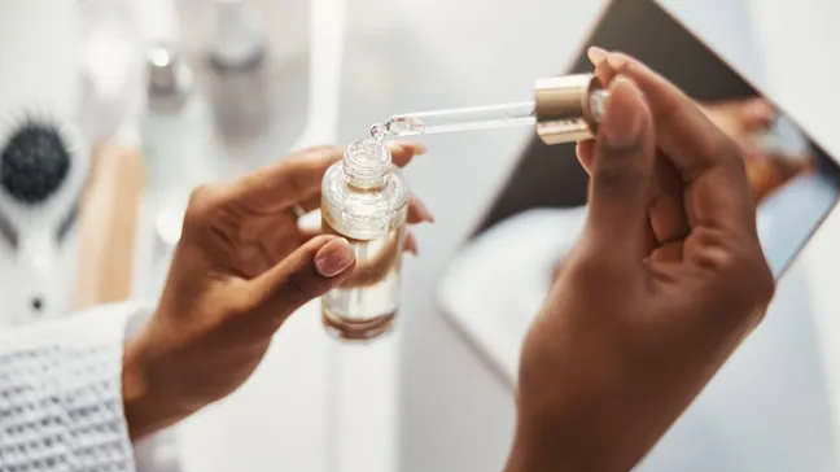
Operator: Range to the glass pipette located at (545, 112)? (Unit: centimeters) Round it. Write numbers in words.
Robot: Fifty centimetres.
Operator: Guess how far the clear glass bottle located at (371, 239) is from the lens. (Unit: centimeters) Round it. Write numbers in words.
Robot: Fifty-four centimetres.
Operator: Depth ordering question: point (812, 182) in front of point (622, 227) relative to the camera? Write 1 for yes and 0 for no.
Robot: 0
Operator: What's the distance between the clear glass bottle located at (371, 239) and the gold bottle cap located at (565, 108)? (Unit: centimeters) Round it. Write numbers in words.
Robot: Nine centimetres.
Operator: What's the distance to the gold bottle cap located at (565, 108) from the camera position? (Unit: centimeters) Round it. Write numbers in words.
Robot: Fifty centimetres.
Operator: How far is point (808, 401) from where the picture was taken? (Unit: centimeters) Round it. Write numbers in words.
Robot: Sixty-two centimetres.
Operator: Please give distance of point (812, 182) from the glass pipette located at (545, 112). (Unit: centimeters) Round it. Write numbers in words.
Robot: Eighteen centimetres.
